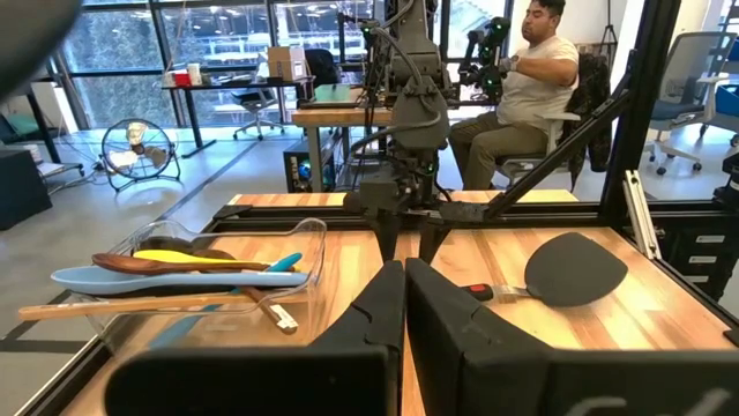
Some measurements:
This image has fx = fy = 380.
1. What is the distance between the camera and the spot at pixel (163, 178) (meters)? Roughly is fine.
About 3.51 m.
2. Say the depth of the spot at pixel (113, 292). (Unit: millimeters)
About 384 mm.
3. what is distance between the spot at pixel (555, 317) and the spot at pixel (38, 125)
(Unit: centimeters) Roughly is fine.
About 447 cm.
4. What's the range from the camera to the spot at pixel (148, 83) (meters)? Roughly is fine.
About 4.42 m.
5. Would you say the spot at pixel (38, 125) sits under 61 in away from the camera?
Nope.
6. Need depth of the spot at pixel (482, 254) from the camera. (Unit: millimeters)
About 597 mm.
